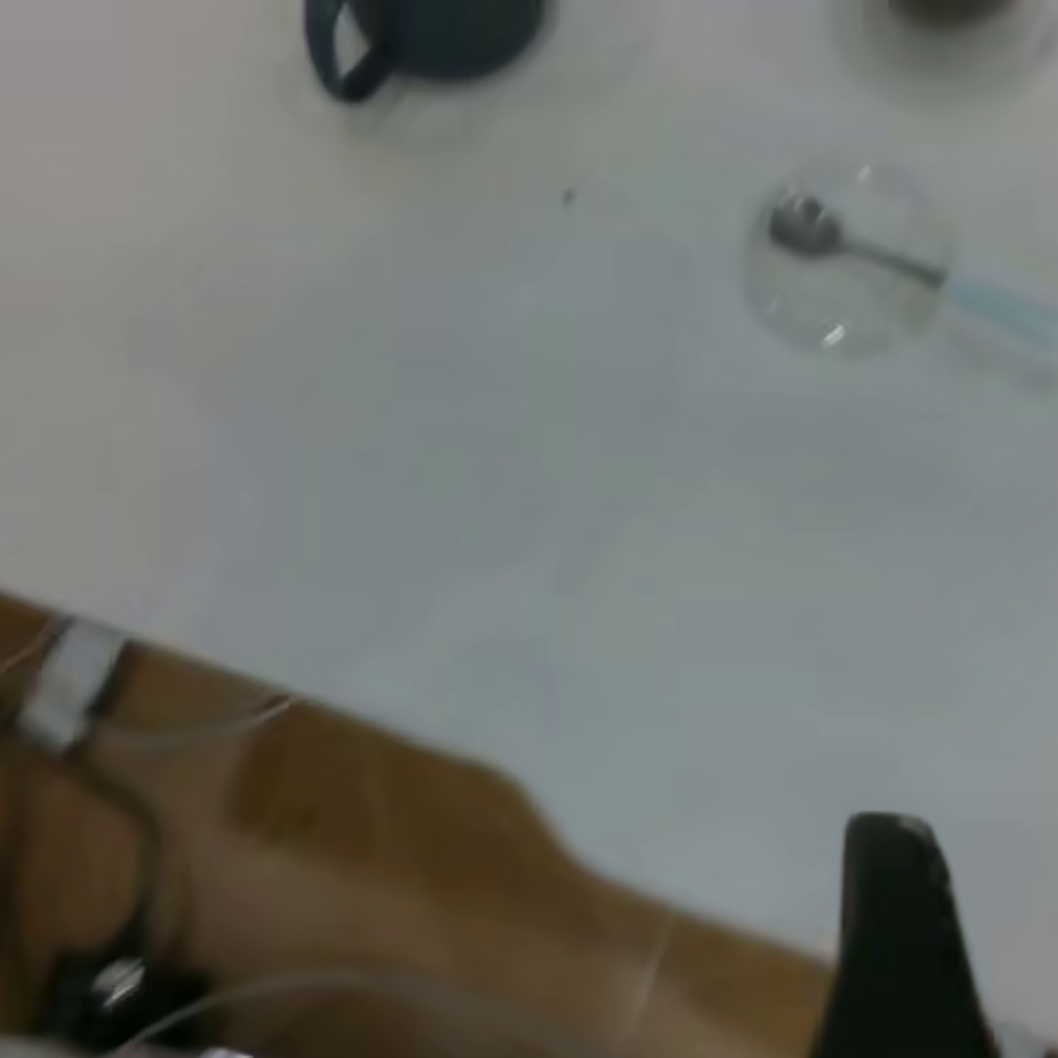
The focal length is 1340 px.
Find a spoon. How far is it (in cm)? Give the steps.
Pixel: (805, 230)
Edges: (773, 211), (1054, 343)
Size in the image = sqrt((1054 - 773)**2 + (343 - 211)**2) = 310 px
True size ~ 13.1 cm
Distance = focal length * true size / size in the image = 1340 * 13.1 / 310 = 56.6 cm
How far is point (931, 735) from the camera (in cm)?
50.0
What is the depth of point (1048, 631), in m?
0.51
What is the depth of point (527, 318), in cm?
57.2
